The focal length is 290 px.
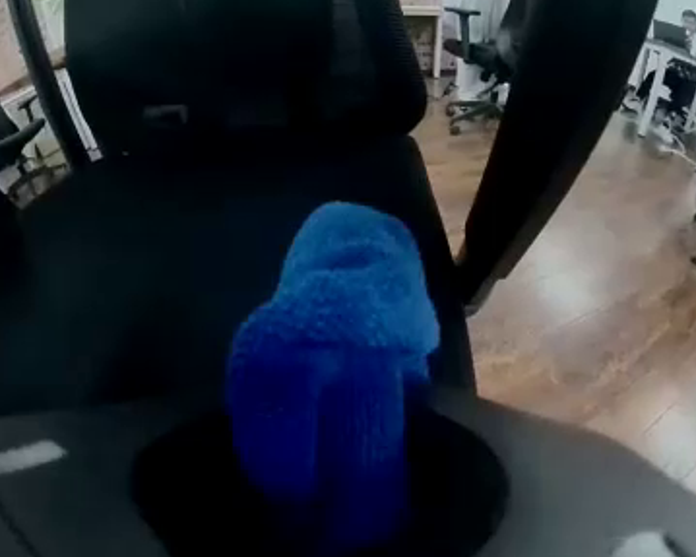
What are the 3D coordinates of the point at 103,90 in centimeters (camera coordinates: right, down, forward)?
(-31.8, -23.0, 25.6)

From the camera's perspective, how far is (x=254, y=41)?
228mm

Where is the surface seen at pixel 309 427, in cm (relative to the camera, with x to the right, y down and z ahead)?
(-0.9, 3.6, 6.8)

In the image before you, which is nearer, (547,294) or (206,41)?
(206,41)

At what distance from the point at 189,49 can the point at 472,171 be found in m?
1.31

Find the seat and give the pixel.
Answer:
[171, 255]

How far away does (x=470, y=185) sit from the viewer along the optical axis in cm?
119.5

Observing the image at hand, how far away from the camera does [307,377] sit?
6.9 cm

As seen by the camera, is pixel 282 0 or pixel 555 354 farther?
pixel 555 354

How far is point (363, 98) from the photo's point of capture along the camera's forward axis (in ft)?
0.90

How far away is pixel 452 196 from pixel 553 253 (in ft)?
1.49

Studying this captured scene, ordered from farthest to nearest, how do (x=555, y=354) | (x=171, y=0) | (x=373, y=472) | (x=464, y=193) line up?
1. (x=464, y=193)
2. (x=555, y=354)
3. (x=171, y=0)
4. (x=373, y=472)

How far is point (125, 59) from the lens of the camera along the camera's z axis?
9.03 inches

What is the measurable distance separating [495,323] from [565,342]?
20.6 centimetres

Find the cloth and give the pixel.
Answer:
(336,356)

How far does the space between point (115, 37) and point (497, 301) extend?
0.98m

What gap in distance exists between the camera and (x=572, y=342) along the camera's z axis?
27.82 inches

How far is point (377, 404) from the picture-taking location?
0.234 ft

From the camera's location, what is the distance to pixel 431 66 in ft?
7.40
